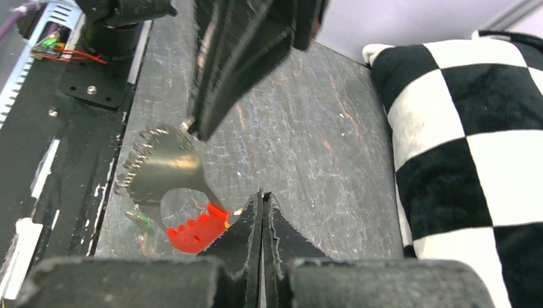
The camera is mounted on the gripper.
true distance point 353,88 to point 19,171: 24 inches
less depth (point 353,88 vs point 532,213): Point 532,213
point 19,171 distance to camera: 13 inches
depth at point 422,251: 21 inches
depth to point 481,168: 20 inches
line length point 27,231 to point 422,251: 21 inches
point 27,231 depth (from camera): 12 inches
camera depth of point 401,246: 23 inches
